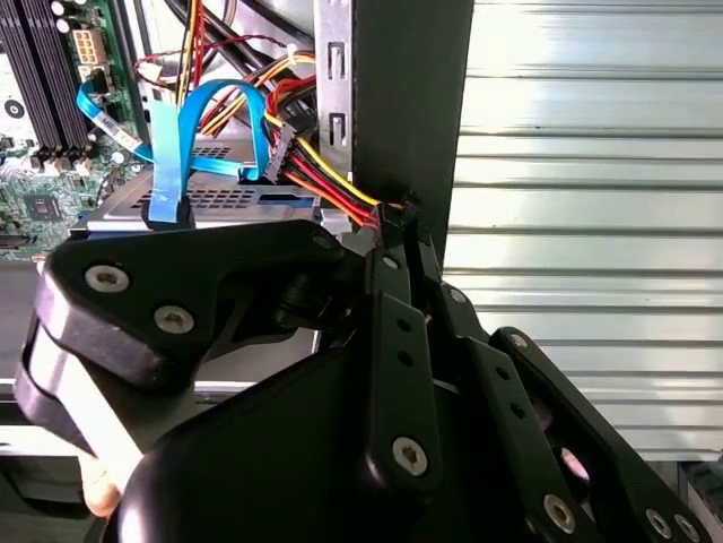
lens-to-pixel (487,112) distance	12.6 inches
viewer distance to pixel (600,372)	17.8 inches
closer to camera (pixel (77,268) vs pixel (637,423))	pixel (77,268)
direct distance pixel (637,423)–pixel (157,28)	23.0 inches
lens-to-pixel (259,474) distance	2.4 inches
